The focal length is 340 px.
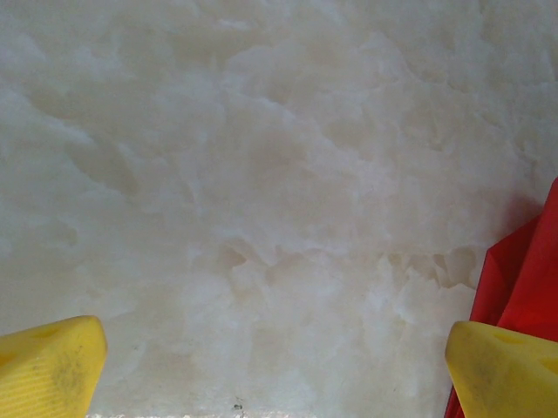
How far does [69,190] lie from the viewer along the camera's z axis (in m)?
0.130

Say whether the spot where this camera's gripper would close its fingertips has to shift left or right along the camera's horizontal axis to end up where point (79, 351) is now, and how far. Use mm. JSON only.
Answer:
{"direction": "left", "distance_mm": 48}

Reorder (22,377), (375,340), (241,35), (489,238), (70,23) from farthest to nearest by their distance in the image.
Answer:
1. (489,238)
2. (375,340)
3. (241,35)
4. (70,23)
5. (22,377)

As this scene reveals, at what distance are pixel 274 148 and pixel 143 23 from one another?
0.077 metres

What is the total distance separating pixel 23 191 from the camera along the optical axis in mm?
124

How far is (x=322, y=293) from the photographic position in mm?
175

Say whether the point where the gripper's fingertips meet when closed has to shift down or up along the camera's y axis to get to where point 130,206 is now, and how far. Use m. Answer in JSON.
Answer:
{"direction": "up", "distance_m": 0.036}

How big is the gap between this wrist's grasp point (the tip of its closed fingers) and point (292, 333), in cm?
7.9

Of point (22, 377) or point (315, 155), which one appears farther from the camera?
point (315, 155)

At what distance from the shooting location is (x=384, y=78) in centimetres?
19.6

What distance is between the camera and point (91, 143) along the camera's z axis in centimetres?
13.4

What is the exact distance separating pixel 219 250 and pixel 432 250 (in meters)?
0.133

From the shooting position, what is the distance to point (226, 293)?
0.507ft

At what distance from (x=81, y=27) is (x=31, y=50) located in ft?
0.067

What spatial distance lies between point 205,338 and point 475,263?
18.1 centimetres

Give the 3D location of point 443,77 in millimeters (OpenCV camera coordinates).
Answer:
(108, -85, 216)

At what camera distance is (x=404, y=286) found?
0.198m

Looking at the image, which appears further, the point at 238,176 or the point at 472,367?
the point at 238,176

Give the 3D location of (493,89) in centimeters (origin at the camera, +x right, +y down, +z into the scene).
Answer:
(15.3, -8.6, 23.6)

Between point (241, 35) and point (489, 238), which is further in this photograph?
point (489, 238)

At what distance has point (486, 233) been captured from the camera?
229 millimetres

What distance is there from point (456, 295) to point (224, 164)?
0.552ft

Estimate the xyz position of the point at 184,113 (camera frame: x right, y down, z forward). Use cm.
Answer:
(-3.9, -4.3, 14.9)

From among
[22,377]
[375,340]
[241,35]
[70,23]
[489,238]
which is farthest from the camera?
[489,238]

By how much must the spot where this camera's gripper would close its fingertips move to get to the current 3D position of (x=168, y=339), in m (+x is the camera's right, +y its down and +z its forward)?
(-0.045, 0.019, 0.050)

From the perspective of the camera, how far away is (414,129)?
204mm
